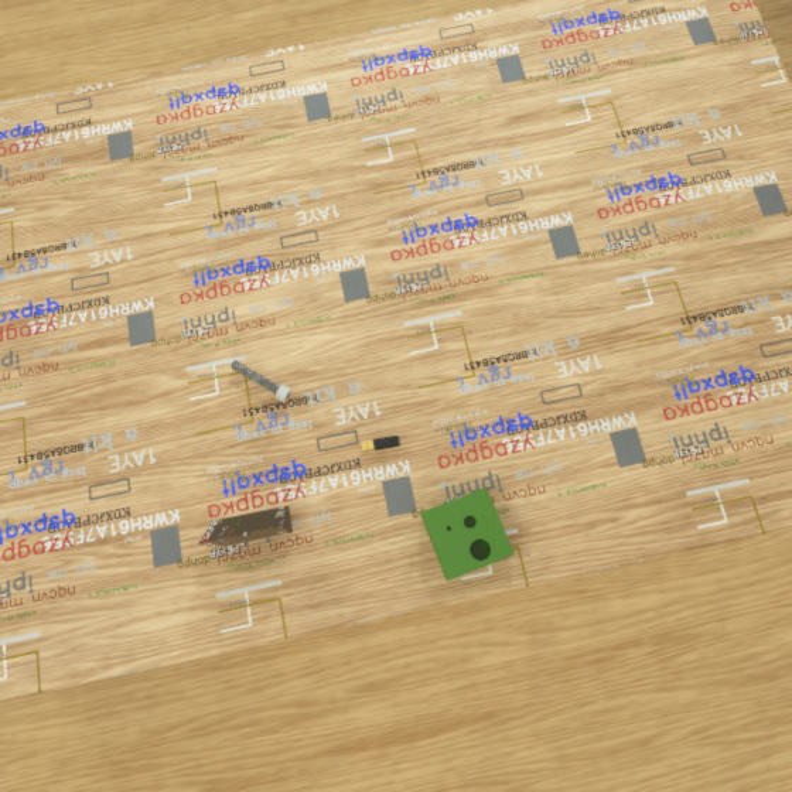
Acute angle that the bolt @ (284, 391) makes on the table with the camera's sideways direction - 31°
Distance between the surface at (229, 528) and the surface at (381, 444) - 6 inches
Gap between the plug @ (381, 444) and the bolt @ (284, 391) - 3 inches
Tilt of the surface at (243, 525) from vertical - 25°
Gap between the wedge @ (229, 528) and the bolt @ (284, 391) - 4 inches
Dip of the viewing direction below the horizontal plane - 74°
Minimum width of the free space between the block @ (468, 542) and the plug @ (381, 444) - 3 inches
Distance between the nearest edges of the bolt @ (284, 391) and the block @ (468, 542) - 7 inches
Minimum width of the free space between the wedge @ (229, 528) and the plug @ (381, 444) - 3 inches
